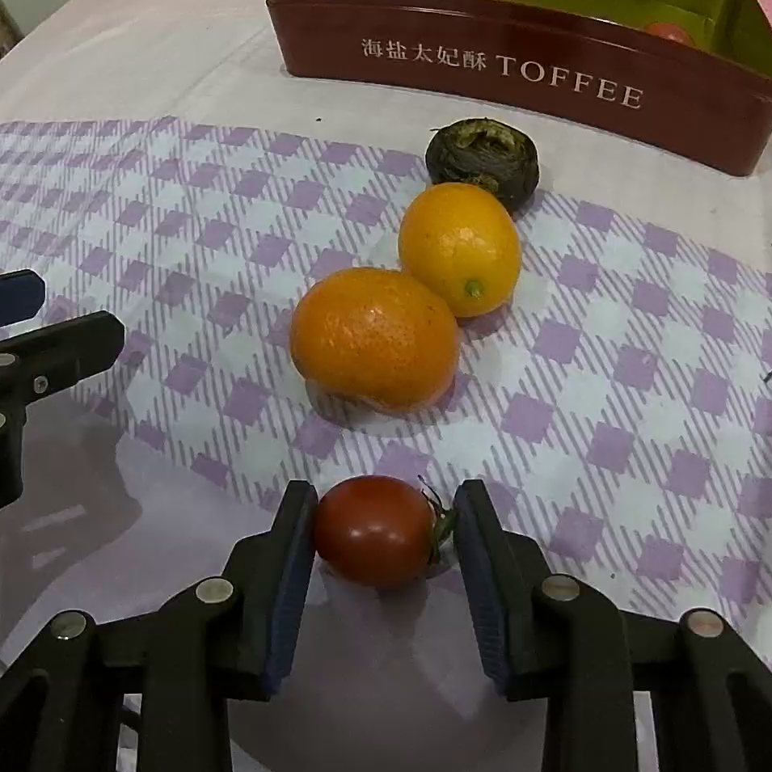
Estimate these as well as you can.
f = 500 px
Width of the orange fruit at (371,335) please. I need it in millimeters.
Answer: roughly 41 millimeters
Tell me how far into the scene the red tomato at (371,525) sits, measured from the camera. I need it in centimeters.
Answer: roughly 10.6 centimeters
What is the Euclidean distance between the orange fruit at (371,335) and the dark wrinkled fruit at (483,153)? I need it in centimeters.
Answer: roughly 8.1 centimeters
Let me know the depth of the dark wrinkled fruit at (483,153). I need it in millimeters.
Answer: roughly 149 millimeters
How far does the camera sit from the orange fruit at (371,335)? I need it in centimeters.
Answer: roughly 11.1 centimeters
